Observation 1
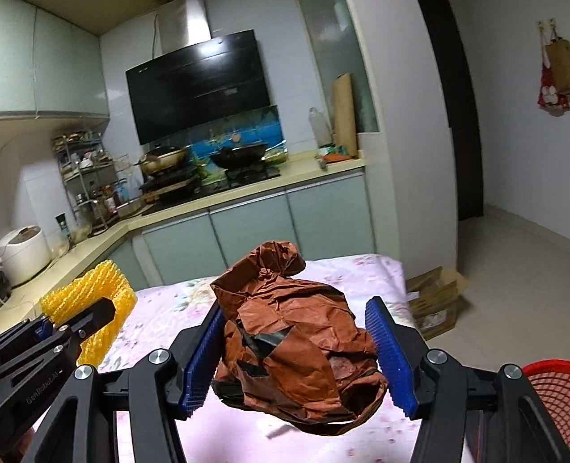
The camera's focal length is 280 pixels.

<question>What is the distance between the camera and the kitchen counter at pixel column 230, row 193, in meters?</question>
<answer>~1.221 meters.</answer>
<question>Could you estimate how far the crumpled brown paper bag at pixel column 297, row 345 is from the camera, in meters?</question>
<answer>~0.087 meters.</answer>
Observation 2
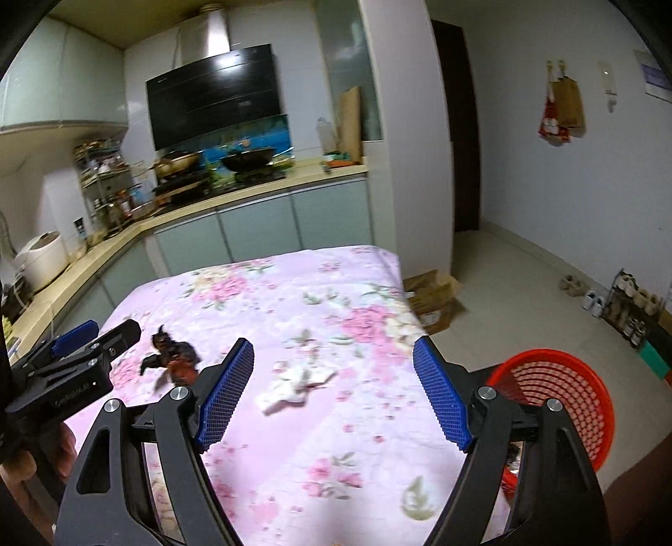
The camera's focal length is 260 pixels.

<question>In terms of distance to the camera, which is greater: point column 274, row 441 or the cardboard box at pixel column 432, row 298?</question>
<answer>The cardboard box at pixel column 432, row 298.</answer>
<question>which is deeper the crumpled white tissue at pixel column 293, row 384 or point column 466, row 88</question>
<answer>Point column 466, row 88.</answer>
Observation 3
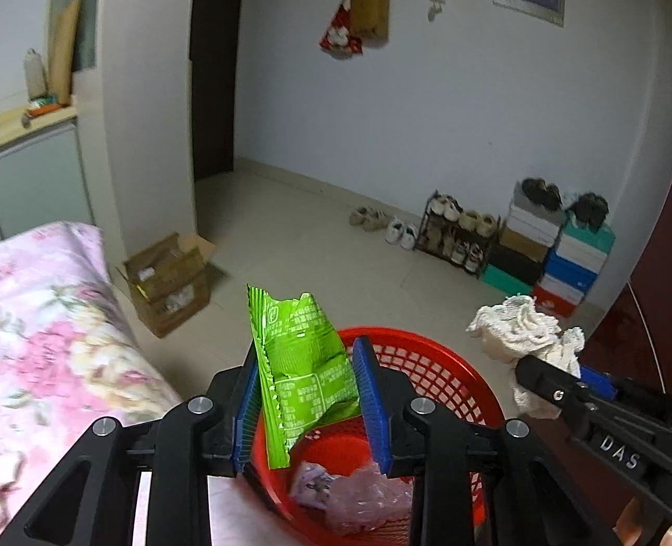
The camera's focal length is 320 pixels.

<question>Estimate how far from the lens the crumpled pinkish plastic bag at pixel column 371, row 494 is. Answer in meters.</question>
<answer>~0.240 meters.</answer>
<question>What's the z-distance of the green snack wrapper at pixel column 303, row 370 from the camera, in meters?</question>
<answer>~0.108 meters.</answer>
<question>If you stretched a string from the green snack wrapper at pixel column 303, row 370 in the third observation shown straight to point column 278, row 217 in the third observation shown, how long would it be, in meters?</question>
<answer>~1.745 meters.</answer>
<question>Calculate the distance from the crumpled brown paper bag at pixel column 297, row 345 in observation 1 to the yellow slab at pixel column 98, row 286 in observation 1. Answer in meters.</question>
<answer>~0.169 meters.</answer>
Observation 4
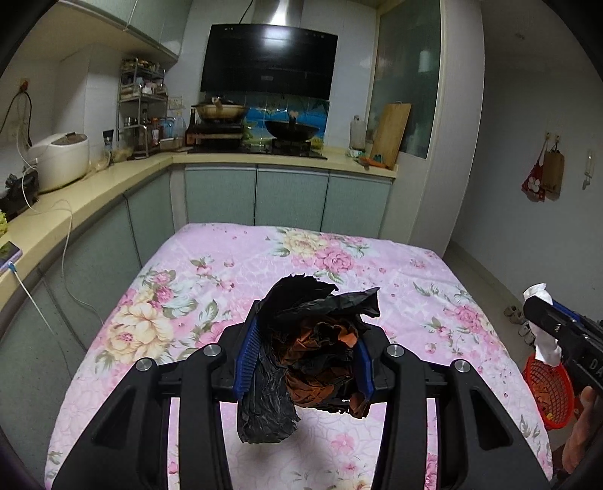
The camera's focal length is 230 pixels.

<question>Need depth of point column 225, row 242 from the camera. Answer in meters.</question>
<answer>~0.450 meters.</answer>
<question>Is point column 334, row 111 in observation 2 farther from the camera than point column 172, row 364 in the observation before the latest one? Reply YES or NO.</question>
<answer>YES.</answer>
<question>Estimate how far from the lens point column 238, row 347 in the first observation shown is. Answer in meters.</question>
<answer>~0.095 meters.</answer>
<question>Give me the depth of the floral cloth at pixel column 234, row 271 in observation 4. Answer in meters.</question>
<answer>~0.385 meters.</answer>
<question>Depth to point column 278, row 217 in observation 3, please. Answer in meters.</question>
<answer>~1.789 meters.</answer>
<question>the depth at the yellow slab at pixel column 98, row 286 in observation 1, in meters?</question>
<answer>~0.172 meters.</answer>
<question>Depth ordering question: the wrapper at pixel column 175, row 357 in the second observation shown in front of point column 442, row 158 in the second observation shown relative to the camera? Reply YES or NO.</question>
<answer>YES.</answer>
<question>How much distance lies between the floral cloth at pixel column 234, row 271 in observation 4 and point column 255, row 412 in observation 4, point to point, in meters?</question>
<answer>~0.325 meters.</answer>
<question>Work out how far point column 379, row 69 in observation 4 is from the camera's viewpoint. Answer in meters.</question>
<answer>~1.215 meters.</answer>
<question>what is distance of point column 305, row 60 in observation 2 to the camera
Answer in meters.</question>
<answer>~1.268 meters.</answer>
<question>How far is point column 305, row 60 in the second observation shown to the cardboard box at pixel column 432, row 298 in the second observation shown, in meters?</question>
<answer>~1.659 meters.</answer>
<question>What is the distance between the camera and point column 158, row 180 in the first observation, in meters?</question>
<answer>~1.315 meters.</answer>
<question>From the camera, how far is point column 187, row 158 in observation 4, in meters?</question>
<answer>~0.961 meters.</answer>
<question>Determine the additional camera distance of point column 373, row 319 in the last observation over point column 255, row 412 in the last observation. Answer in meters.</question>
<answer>~0.256 meters.</answer>
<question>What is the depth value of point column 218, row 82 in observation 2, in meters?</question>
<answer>~1.126 meters.</answer>
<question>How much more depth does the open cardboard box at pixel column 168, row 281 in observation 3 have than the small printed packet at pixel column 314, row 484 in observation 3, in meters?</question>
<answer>~0.666 meters.</answer>
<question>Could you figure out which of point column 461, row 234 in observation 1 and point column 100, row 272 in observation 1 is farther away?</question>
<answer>Point column 461, row 234 in observation 1.</answer>
